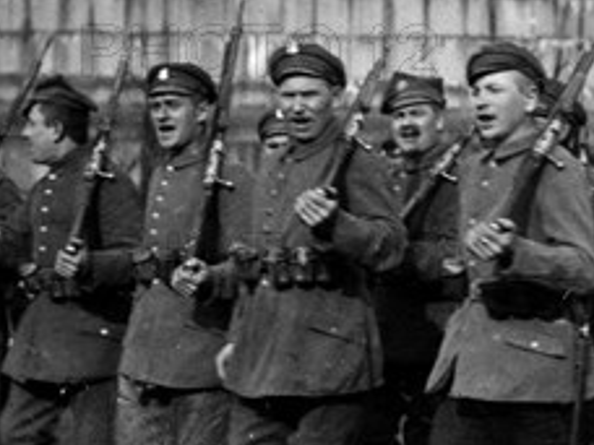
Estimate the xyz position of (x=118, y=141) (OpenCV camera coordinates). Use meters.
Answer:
(-1.65, -0.75, 18.55)

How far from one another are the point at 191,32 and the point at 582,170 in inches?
475

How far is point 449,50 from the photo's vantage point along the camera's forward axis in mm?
18797

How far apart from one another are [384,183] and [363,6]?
11.3 meters

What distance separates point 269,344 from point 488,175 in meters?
1.11

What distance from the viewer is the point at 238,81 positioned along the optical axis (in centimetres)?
1901

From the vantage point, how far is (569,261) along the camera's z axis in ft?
22.4

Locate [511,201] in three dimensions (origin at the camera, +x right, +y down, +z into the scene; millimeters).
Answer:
(738, -72, 6889)

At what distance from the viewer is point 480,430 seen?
23.4ft

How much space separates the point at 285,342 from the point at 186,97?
51.8 inches

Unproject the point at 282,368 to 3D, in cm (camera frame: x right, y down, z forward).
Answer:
(-5, 54, 754)

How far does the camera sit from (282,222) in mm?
7729

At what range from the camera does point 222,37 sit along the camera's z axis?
1902 cm

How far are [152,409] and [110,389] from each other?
47cm

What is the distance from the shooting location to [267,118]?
9.10 meters

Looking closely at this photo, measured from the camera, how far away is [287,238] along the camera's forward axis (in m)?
7.69

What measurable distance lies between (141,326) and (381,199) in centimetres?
117

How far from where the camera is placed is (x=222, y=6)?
18.9 metres
